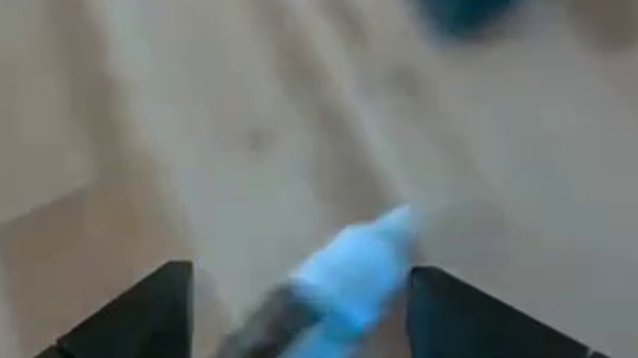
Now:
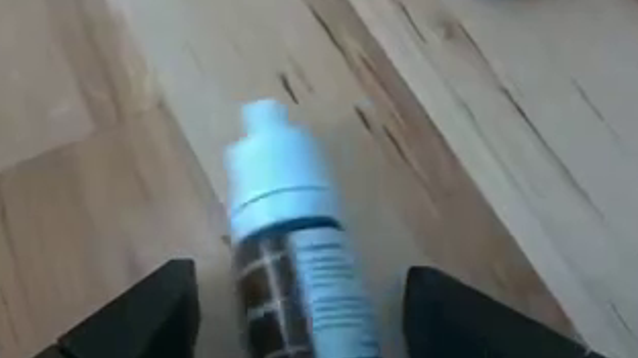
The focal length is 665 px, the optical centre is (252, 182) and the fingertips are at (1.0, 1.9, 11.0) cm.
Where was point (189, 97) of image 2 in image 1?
[177, 151]
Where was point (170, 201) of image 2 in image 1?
[159, 239]
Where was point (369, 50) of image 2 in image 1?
[333, 103]
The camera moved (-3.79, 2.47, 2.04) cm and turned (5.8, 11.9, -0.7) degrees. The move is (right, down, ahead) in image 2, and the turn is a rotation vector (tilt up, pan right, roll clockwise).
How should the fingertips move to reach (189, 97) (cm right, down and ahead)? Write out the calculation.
Same point in image 1: (177, 151)
Lens distortion: small
Corrected for the turn = (177, 151) rotated by (-5.8, -11.9, 0.7) degrees = (31, 217)
Parallax in x = 31 - 189 = -158 px
Pixels from centre = 31 - 252 = -221 px
Depth = (focal length * move right - pixels from centre * move ahead) / parallax = (665 * (-3.79) - (-221) * 2.04) / (-158) = (-2520.35 - (-450.84)) / (-158) = -2069.51 / (-158) = 13.1 cm
Right of the camera = (x - centre x) * depth / focal length = (189 - 252) * 13.1 / 665 = -1.2 cm
Down from the camera = (y - centre y) * depth / focal length = (97 - 182) * 13.1 / 665 = -1.7 cm
Offset = (right, down, depth) - fingertips = (-1.2, -1.7, 13.1) - (1.0, 1.9, 11.0) = (-2.2, -3.6, 2.1) cm
Would closing now pinch that exact spot? no
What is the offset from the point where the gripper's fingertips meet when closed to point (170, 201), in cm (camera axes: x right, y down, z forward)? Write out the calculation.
Same point in image 1: (159, 239)
Lens distortion: small
Corrected for the turn = (159, 239) rotated by (-5.8, -11.9, 0.7) degrees = (8, 311)
Parallax in x = 8 - 170 = -162 px
Pixels from centre = 8 - 252 = -244 px
Depth = (focal length * move right - pixels from centre * move ahead) / parallax = (665 * (-3.79) - (-244) * 2.04) / (-162) = (-2520.35 - (-497.76)) / (-162) = -2022.59 / (-162) = 12.5 cm
Right of the camera = (x - centre x) * depth / focal length = (170 - 252) * 12.5 / 665 = -1.5 cm
Down from the camera = (y - centre y) * depth / focal length = (201 - 182) * 12.5 / 665 = 0.4 cm
Offset = (right, down, depth) - fingertips = (-1.5, 0.4, 12.5) - (1.0, 1.9, 11.0) = (-2.5, -1.5, 1.5) cm
Would closing now pinch that exact spot? no
